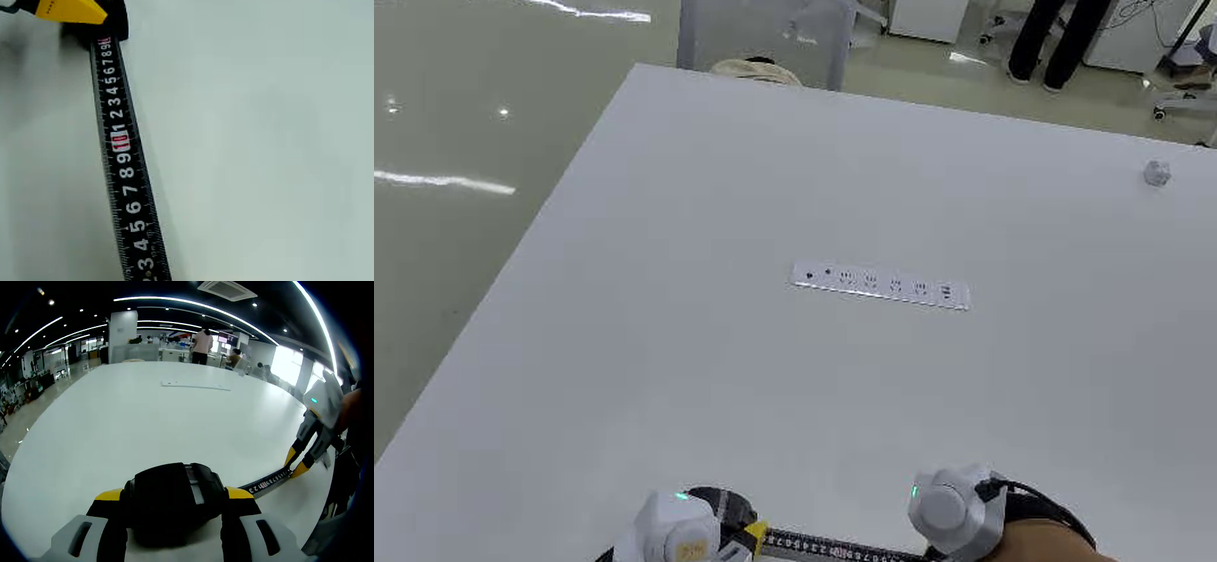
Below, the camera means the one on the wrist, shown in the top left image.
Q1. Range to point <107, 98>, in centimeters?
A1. ~14.4 cm

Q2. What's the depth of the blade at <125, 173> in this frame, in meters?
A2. ~0.125 m

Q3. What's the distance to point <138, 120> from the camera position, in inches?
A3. ~6.1 in

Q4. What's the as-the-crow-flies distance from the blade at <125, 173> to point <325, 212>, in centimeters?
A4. ~12.6 cm

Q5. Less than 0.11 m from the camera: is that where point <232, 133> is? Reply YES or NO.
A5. NO

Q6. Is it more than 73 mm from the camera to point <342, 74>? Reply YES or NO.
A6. YES

